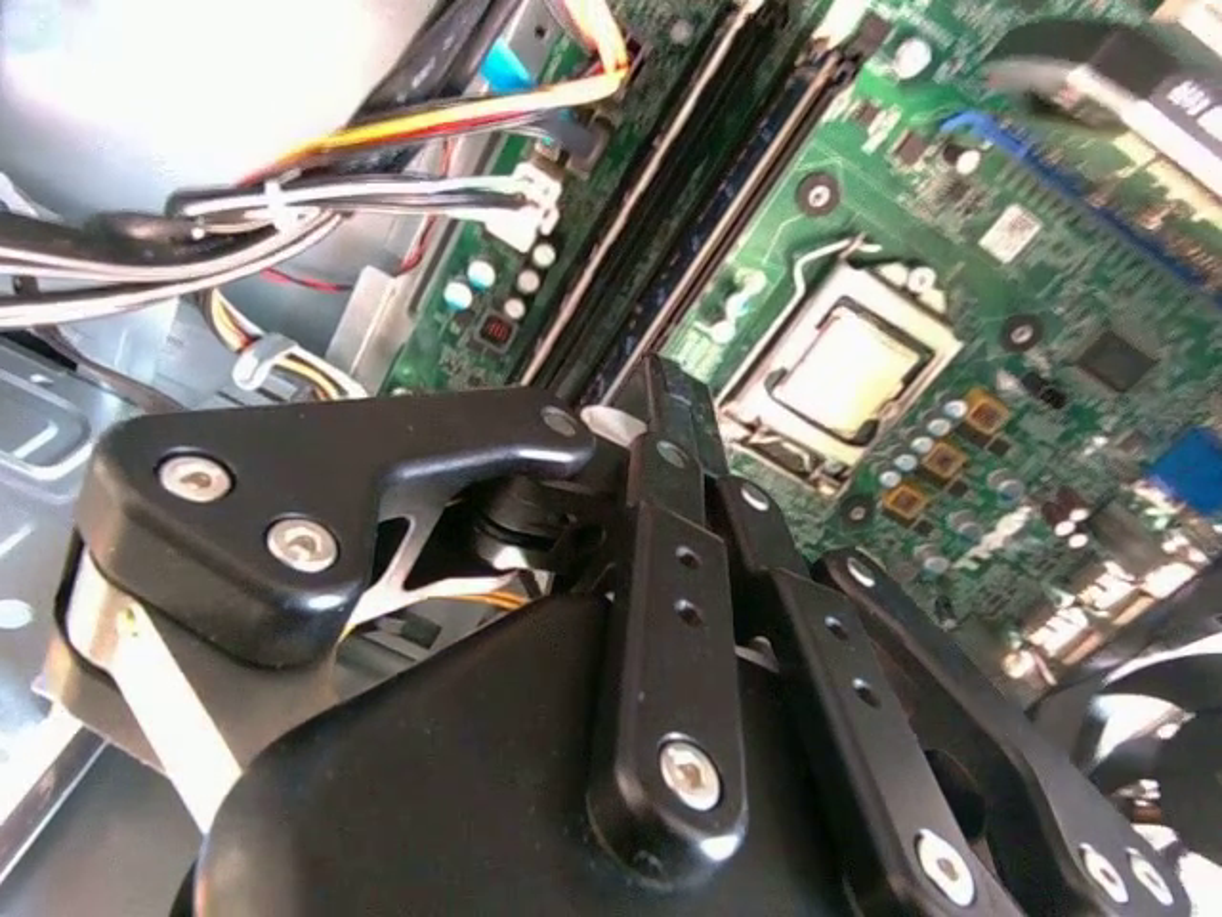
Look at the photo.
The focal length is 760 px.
the CPU socket @ (842,363) width, estimated:
0.065 m
distance camera to the CPU socket @ (842,363):
0.225 m
